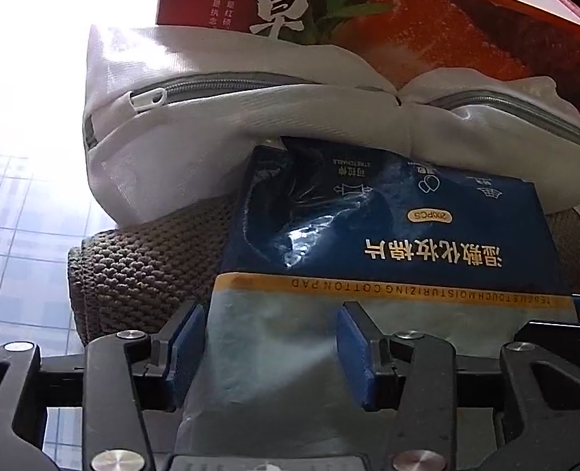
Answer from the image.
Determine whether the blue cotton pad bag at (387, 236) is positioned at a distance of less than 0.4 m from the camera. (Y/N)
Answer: Y
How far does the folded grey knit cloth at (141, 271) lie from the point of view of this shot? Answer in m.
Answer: That's 0.181 m.
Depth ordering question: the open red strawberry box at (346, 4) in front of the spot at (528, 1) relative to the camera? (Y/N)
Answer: Y
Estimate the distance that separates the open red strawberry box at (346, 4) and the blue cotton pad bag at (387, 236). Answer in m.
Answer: Roughly 0.130 m.
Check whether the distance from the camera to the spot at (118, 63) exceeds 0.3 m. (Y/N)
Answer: N
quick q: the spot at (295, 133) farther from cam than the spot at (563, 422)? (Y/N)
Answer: Y
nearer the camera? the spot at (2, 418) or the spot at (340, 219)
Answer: Going with the spot at (2, 418).
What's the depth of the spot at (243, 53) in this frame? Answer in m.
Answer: It's about 0.218 m away.
